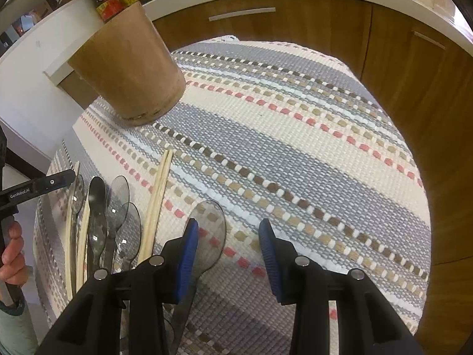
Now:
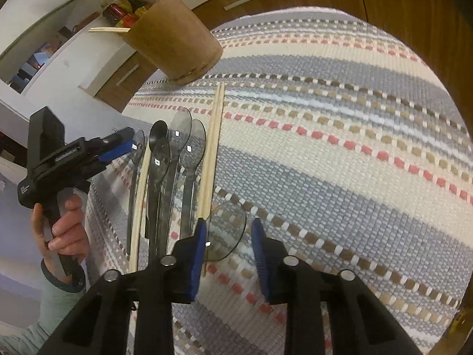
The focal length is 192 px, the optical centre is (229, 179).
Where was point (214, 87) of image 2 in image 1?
[161, 149]
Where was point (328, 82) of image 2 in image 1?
[295, 199]
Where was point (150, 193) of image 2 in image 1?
[90, 259]
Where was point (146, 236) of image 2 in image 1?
hidden
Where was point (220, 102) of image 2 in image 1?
[163, 181]
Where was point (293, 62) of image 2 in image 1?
[262, 148]
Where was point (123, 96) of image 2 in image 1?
[85, 91]
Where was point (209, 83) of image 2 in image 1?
[158, 139]
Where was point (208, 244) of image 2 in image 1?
hidden
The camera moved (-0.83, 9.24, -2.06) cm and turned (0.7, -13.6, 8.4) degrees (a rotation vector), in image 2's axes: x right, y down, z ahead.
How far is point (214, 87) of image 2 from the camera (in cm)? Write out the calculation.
In image 1: (161, 149)
Lens distortion: too large to triangulate
Depth by eye ≈ 21.5 cm
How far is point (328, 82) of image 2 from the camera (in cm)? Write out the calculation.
In image 1: (295, 199)
Lens distortion: too large to triangulate
Depth by eye ≈ 13.7 cm
